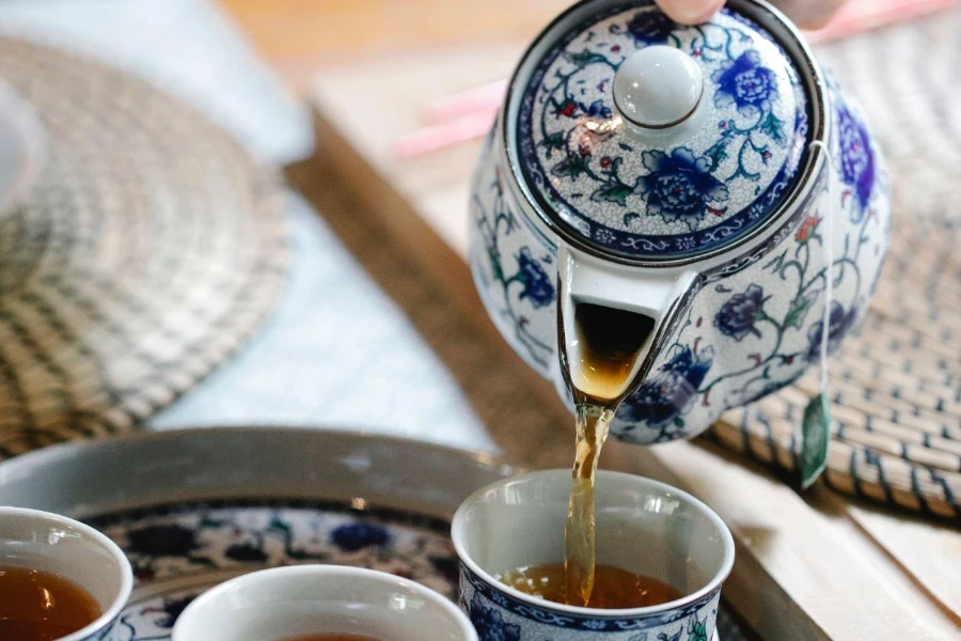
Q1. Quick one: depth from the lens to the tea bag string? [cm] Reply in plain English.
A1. About 44.9 cm from the camera.

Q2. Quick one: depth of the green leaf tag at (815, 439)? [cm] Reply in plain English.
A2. About 49.8 cm from the camera.

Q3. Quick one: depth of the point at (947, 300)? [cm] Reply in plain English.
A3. About 59.0 cm from the camera.

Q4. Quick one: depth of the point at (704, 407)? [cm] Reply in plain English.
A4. About 46.2 cm from the camera.

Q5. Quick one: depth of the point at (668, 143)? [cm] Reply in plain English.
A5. About 42.9 cm from the camera.

